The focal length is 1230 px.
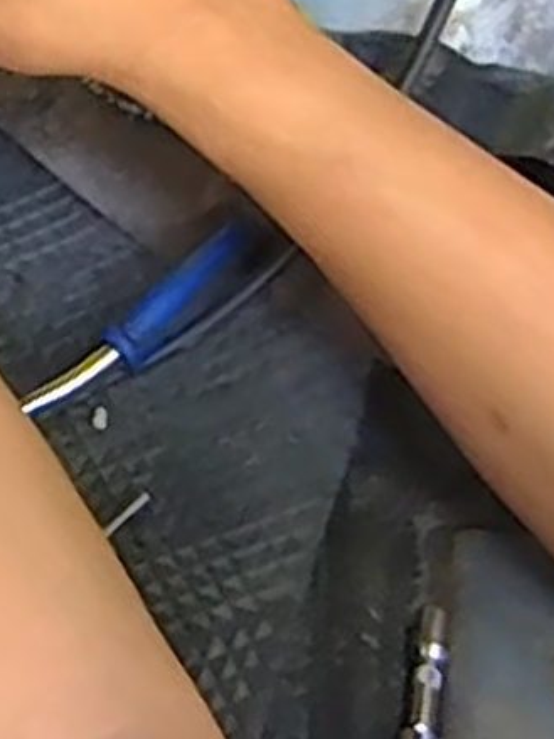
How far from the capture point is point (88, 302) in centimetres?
44.1

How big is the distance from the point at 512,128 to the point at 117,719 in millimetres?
229

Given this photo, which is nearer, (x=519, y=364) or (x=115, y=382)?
(x=519, y=364)

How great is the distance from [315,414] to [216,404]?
1.33 inches

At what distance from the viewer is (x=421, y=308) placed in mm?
349

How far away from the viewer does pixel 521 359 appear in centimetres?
34.4

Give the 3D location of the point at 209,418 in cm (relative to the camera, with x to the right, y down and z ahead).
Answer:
(-2.3, 1.7, 42.0)

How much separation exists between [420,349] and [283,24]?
101mm

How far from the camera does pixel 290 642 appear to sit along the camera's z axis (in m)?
0.373

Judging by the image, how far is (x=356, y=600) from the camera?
39.3 centimetres

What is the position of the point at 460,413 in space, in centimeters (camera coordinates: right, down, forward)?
(5.3, 1.3, 36.4)

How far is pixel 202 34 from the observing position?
1.122 feet

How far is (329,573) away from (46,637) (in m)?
0.133

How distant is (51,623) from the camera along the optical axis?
0.285m

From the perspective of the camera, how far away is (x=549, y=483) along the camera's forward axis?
35.5cm

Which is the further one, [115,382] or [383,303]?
[115,382]

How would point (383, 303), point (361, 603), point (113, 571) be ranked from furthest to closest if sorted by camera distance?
point (361, 603)
point (383, 303)
point (113, 571)

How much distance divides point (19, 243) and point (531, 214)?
19.3cm

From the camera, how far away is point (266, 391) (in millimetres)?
425

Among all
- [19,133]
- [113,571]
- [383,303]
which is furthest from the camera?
[19,133]

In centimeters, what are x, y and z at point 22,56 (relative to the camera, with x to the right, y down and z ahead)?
(-7.3, -9.0, 35.2)

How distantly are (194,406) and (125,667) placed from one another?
0.475ft
